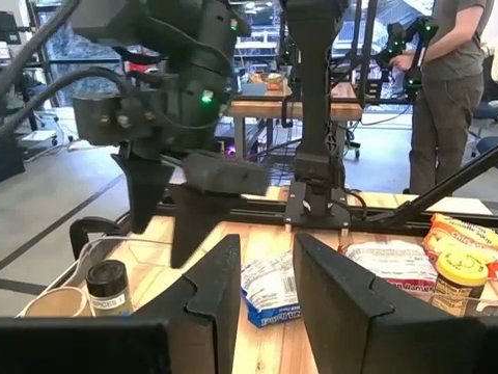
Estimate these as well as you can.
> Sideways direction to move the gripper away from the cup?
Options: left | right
right
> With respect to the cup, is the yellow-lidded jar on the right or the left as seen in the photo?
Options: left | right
right
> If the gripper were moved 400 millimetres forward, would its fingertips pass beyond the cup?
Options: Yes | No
Yes
